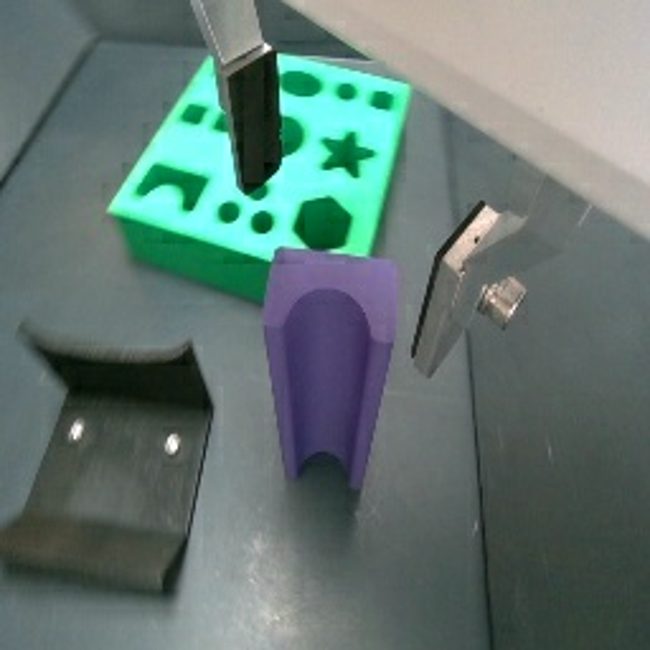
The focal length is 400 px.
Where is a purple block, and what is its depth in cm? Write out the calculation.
Position in the image: (331, 321)
Endpoints: (270, 362), (384, 375)
Span in the image = √((384 − 270)² + (375 − 362)²) = 115 px
True span ≈ 5.4 cm
Depth = focal length × true span ÷ span in the image = 400 × 5.4 ÷ 115 = 18.8 cm
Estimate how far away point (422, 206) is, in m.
0.42
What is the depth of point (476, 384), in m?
0.32
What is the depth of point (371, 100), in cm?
43.0
